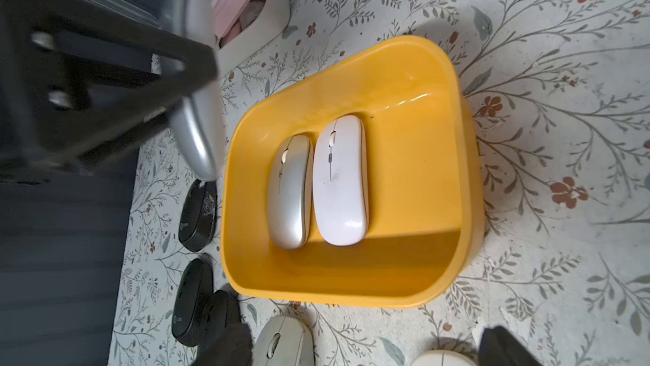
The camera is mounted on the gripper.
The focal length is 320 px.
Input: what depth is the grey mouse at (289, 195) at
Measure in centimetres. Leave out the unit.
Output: 32.1
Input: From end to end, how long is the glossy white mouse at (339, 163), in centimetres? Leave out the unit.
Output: 10.9
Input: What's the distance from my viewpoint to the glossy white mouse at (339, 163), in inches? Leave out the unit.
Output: 11.3
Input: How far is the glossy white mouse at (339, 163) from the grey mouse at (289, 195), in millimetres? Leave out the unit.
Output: 70
